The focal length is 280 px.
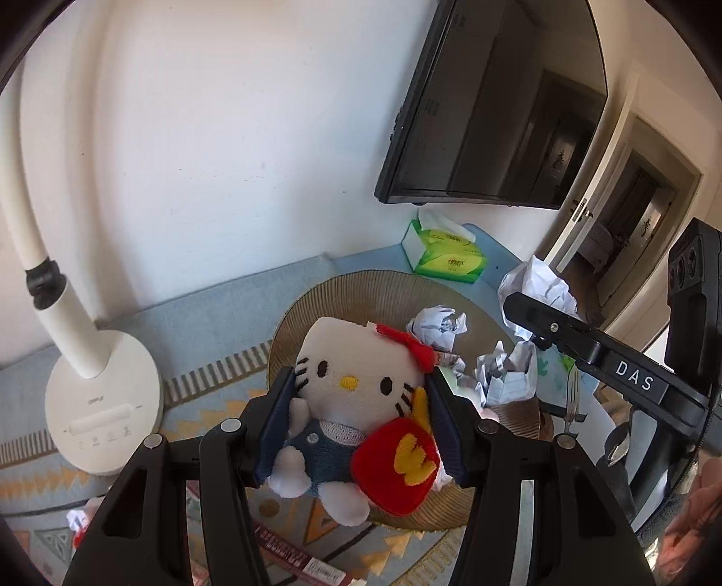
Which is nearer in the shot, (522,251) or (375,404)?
(375,404)

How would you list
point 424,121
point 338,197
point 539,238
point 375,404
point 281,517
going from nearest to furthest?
point 375,404 → point 281,517 → point 424,121 → point 338,197 → point 539,238

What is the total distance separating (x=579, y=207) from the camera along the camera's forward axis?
1.20 meters

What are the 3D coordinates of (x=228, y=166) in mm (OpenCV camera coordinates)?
(-128, -133, 230)

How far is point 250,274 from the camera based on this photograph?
0.35m

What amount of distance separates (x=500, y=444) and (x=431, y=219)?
1.549 ft

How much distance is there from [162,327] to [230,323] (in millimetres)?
85

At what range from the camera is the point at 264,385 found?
257 millimetres

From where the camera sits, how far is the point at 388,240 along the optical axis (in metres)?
0.50

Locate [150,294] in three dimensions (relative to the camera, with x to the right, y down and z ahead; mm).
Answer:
(-245, -7, 260)

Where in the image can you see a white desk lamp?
[99, 405]

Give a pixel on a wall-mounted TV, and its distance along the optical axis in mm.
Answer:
(491,113), 242 mm

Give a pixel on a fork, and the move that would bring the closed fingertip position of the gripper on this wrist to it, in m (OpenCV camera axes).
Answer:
(572,396), offset (0.256, 0.079, 0.112)

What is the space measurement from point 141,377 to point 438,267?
45.1 centimetres

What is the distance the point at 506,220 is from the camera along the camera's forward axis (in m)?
0.80

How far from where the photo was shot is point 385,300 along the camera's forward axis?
33.5 centimetres

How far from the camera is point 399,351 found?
110mm

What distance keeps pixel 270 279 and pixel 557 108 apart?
587 mm

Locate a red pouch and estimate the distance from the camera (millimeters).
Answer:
(391, 467), 83 millimeters

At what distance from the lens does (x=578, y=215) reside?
1226 mm

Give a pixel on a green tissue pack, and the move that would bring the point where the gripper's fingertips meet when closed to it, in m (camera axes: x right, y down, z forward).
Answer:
[446, 257], offset (0.150, -0.108, 0.318)

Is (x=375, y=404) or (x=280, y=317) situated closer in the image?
(x=375, y=404)

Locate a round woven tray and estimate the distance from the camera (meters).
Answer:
[362, 289], 0.316 meters
